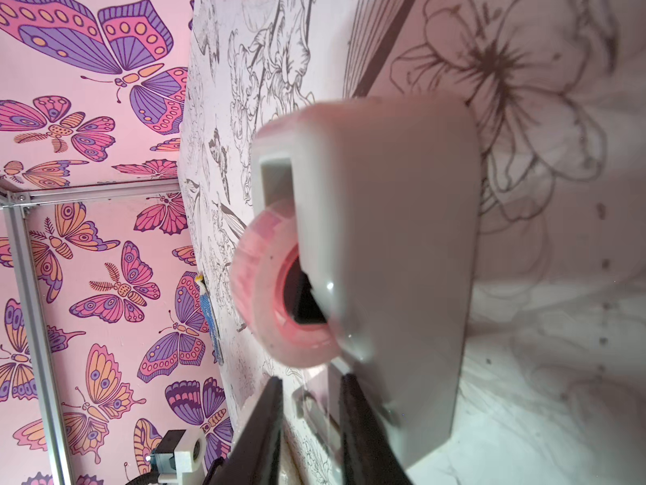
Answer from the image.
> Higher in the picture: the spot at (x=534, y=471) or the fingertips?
The fingertips are higher in the picture.
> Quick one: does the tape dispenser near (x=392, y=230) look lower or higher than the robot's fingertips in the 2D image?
The tape dispenser near (x=392, y=230) is higher in the 2D image.
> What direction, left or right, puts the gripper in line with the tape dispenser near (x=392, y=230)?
To grasp the tape dispenser near (x=392, y=230), the jaws have to slide right.
